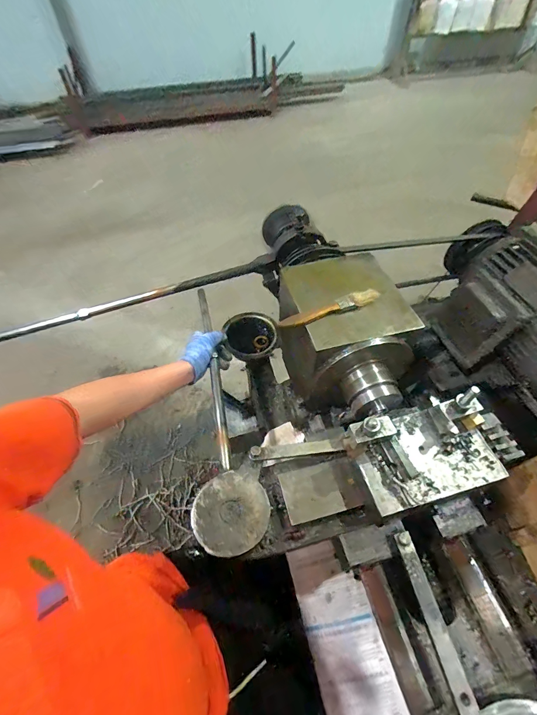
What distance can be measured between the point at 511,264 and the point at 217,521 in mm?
629

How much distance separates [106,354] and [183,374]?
256mm

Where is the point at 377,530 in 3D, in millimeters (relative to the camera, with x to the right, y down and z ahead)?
(143, 229, 431)

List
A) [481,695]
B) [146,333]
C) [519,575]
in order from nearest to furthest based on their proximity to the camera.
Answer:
[481,695]
[519,575]
[146,333]

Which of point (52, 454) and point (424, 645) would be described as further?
point (424, 645)

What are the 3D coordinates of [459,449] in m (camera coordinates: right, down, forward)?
(0.254, 0.122, 0.433)

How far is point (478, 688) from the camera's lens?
364 millimetres

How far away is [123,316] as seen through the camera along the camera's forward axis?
25.51 inches

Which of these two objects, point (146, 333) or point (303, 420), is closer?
point (303, 420)

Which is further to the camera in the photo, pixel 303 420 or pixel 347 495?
pixel 303 420

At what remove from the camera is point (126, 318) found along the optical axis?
0.656 metres

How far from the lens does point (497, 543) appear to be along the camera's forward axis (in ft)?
1.733

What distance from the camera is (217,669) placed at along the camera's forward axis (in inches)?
16.43

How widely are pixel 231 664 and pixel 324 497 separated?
358 millimetres

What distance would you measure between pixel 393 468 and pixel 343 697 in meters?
0.312

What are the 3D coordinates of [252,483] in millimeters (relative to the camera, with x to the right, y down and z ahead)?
(-21, 171, 441)

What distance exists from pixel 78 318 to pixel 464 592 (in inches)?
29.13

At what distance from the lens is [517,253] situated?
56.3 centimetres

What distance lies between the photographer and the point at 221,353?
2.081 ft

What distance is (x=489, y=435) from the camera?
469 mm

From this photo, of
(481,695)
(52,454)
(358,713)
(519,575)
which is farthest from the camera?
(519,575)

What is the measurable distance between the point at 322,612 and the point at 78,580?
1.225ft

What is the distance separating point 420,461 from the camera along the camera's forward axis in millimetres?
426
